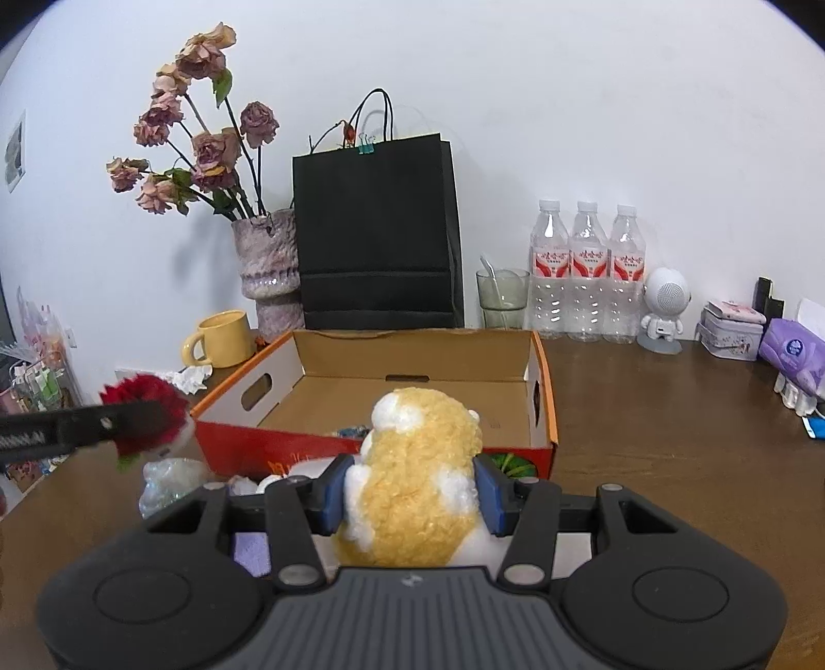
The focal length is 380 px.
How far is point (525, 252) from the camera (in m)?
0.61
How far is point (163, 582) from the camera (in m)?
0.05
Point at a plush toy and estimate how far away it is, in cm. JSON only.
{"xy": [411, 499], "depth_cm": 10.8}
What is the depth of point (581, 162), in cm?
51.1
